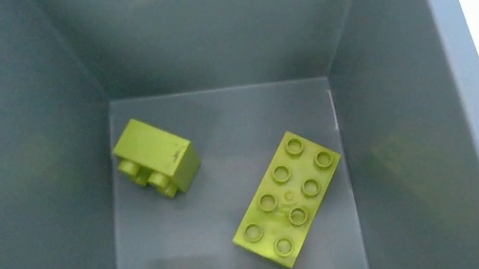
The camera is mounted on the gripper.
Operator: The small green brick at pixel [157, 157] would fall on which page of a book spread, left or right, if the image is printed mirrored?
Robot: right
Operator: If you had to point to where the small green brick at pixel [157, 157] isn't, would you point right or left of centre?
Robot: right
